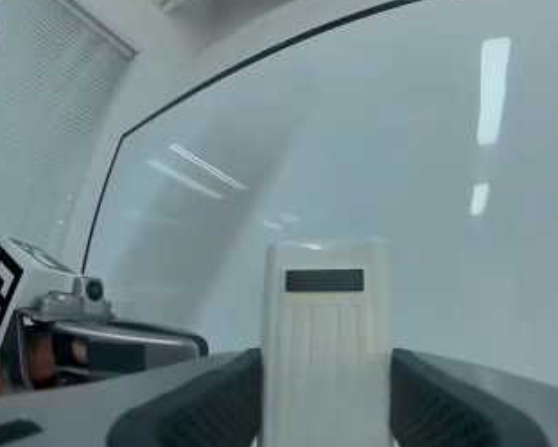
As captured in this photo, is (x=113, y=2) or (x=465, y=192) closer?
(x=465, y=192)

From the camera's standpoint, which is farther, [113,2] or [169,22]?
[169,22]

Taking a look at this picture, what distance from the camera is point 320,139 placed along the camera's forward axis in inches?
13.79

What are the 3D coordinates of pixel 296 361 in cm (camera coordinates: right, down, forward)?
(0.6, 5.8, 10.7)

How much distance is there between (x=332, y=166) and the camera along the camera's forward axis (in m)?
0.326

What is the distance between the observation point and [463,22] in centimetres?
27.6

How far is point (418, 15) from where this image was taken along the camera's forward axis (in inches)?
12.74

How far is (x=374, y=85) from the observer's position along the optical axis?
32.9 centimetres

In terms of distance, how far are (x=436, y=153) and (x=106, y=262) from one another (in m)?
0.701

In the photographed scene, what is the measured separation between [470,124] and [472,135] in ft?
0.048

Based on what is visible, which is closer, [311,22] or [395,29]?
[395,29]

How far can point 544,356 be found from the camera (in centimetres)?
14.8

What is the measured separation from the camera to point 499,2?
250 mm

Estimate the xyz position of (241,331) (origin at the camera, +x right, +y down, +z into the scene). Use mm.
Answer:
(-49, 133, 328)

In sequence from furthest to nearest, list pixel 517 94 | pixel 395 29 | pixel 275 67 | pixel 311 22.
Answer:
pixel 311 22, pixel 275 67, pixel 395 29, pixel 517 94

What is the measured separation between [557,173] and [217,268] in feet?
1.378

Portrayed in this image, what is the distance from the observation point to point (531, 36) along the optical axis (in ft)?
0.701

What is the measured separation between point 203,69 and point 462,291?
1636mm

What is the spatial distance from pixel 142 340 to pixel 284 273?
11.5 cm

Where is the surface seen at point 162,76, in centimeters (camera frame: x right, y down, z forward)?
(-65.7, -79.2, 135.4)

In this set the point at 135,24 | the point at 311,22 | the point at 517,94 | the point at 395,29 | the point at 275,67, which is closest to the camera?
the point at 517,94

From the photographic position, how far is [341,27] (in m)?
0.407

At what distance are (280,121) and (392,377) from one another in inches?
15.12
